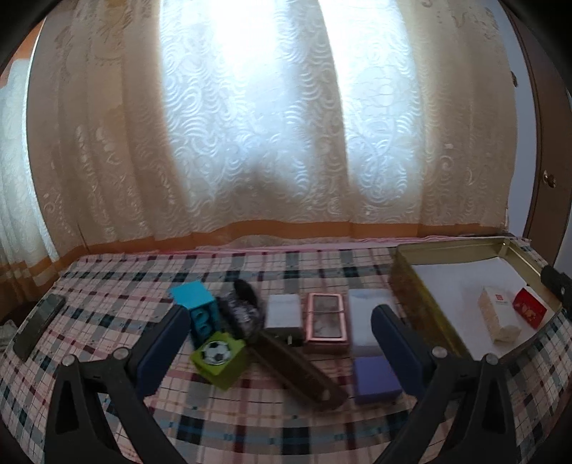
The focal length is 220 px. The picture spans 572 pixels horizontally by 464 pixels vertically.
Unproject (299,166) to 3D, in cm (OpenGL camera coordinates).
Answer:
(3.0, 11.8, -31.6)

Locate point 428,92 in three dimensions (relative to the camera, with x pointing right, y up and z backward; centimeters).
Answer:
(26.5, 27.1, -25.1)

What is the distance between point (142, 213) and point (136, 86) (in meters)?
0.235

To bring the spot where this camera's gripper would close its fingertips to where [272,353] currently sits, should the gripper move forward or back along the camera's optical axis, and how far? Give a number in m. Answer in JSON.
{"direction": "forward", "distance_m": 0.041}

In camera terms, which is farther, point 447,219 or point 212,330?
point 447,219

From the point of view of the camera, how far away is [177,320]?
90mm

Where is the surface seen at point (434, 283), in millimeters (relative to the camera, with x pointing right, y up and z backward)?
(214, -55, -244)

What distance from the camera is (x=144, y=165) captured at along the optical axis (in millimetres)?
292

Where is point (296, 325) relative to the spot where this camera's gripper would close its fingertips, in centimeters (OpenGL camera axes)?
(1.6, -4.4, -7.1)

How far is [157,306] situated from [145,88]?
0.325 meters

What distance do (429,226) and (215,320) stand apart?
16.39 inches

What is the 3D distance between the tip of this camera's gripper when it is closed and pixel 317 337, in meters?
0.087

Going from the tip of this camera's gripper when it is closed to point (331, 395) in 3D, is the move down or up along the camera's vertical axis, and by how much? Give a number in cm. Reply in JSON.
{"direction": "down", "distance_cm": 8.0}

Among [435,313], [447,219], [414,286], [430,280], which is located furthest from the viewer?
[447,219]

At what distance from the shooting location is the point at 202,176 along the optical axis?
317 millimetres

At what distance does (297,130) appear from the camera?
28.5 centimetres

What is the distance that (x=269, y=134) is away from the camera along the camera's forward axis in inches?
12.21

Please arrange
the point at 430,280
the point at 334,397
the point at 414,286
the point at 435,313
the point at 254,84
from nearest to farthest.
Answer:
the point at 334,397, the point at 435,313, the point at 414,286, the point at 430,280, the point at 254,84

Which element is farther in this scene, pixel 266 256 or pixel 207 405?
pixel 266 256

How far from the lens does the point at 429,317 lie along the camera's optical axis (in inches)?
6.60

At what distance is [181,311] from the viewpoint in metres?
0.096

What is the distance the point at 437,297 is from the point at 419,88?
1.034 feet

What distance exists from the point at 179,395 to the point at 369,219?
14.79 inches

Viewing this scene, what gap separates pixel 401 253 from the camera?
24.2 centimetres

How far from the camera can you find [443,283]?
0.241 meters

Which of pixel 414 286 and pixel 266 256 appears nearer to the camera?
pixel 414 286

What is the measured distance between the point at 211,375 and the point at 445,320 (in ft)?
0.667
